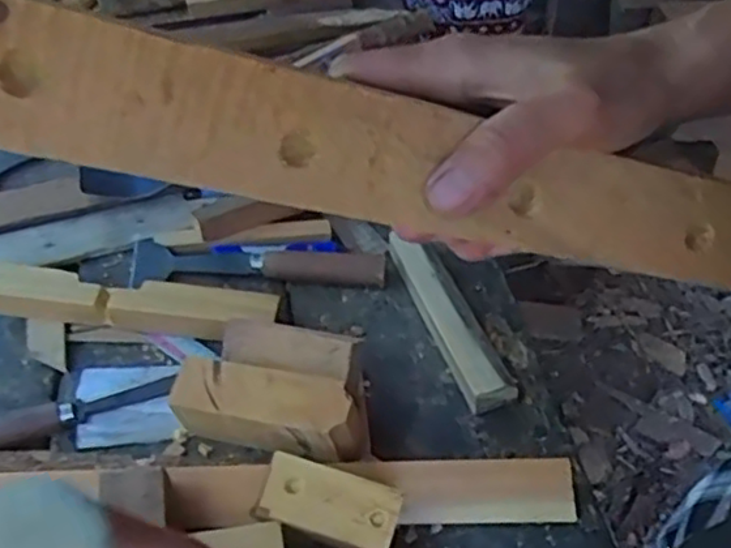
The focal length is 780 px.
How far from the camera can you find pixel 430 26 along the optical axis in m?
1.10

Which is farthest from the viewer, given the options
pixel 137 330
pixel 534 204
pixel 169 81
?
pixel 137 330

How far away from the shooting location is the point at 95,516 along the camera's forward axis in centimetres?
13.5

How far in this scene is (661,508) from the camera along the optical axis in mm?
1256

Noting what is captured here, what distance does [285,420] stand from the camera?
1.934 feet

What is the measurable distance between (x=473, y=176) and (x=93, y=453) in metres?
0.50

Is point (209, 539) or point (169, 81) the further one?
point (209, 539)

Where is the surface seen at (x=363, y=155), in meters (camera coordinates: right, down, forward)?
(-0.001, -0.039, 0.258)

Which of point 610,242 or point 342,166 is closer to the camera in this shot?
point 342,166

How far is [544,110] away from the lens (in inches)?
10.31

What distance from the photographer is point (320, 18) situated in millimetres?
1080

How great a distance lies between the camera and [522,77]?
0.28 meters

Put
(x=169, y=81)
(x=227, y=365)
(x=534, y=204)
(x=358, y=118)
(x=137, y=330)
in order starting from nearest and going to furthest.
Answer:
1. (x=169, y=81)
2. (x=358, y=118)
3. (x=534, y=204)
4. (x=227, y=365)
5. (x=137, y=330)

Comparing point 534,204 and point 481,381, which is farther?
point 481,381

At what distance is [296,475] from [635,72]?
0.39 metres

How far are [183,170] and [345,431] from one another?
0.40 metres

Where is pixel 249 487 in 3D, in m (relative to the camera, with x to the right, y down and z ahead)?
(-0.093, 0.172, 0.615)

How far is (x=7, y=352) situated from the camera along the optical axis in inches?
28.71

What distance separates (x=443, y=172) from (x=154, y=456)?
18.41 inches

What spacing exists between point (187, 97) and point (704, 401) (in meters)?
1.36

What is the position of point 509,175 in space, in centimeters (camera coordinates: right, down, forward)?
(4.7, -3.3, 26.3)

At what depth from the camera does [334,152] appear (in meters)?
0.25

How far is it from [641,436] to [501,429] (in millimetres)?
789
